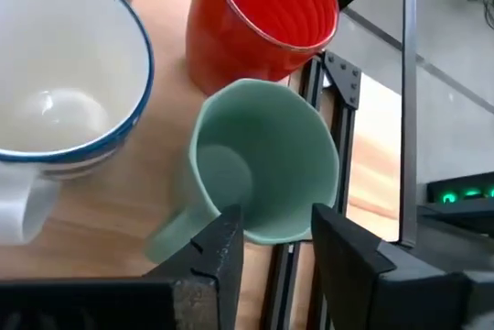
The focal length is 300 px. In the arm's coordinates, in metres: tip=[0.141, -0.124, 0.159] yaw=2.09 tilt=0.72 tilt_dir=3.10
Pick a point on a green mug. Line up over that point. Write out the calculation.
Green mug: pixel (238, 166)
Where the gripper would land: (180, 227)
Offset right in the image ≈ 0.035 m
Offset up in the image ≈ 0.050 m
Image right, in the arm's axes = (cos(yaw), sin(yaw)) = (cos(2.09), sin(2.09)) = (-0.496, 0.868)
Image up, in the arm's axes = (-sin(yaw), cos(yaw)) = (-0.868, -0.496)
Move = offset right × image right + offset up × image up = 0.035 × (-0.496, 0.868) + 0.050 × (-0.868, -0.496) = (-0.061, 0.006) m
New position = tip + move = (0.141, -0.124) + (-0.061, 0.006) = (0.080, -0.118) m
Length of the move = √((-0.061)² + 0.006²) = 0.061 m
Lined up already (within 0.02 m)? 0.061 ≥ 0.02, so no
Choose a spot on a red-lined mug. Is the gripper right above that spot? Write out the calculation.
Red-lined mug: pixel (253, 38)
Where the gripper would land: (180, 227)
Offset right in the image ≈ 0.004 m
Offset up in the image ≈ 0.098 m
Image right, in the arm's axes = (cos(yaw), sin(yaw)) = (cos(2.09), sin(2.09)) = (-0.496, 0.868)
Image up, in the arm's axes = (-sin(yaw), cos(yaw)) = (-0.868, -0.496)
Move = offset right × image right + offset up × image up = 0.004 × (-0.496, 0.868) + 0.098 × (-0.868, -0.496) = (-0.087, -0.045) m
New position = tip + move = (0.141, -0.124) + (-0.087, -0.045) = (0.054, -0.169) m
Length of the move = √((-0.087)² + (-0.045)²) = 0.098 m
Lined up (within 0.02 m)? 0.098 ≥ 0.02, so no
